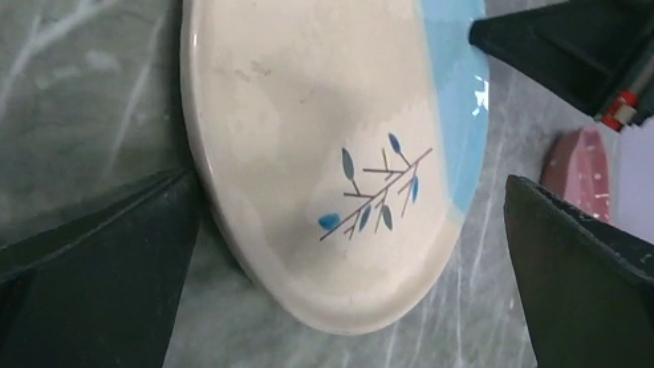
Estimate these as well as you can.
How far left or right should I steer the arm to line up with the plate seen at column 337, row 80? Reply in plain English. The horizontal offset in the image from the tool tip to the plate seen at column 337, row 80 is 0.9cm left.
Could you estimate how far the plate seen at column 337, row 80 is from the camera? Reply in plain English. Measured from the camera, the plate seen at column 337, row 80 is 20.3cm away.
